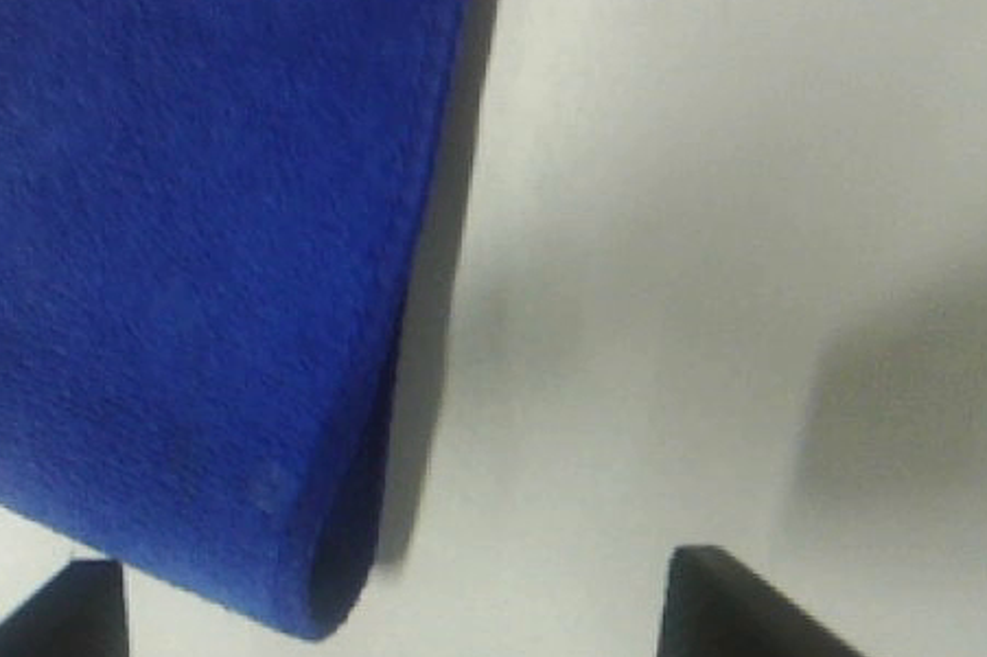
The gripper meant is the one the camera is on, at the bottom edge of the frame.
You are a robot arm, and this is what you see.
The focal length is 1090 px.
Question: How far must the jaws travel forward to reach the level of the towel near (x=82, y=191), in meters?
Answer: 0.073 meters

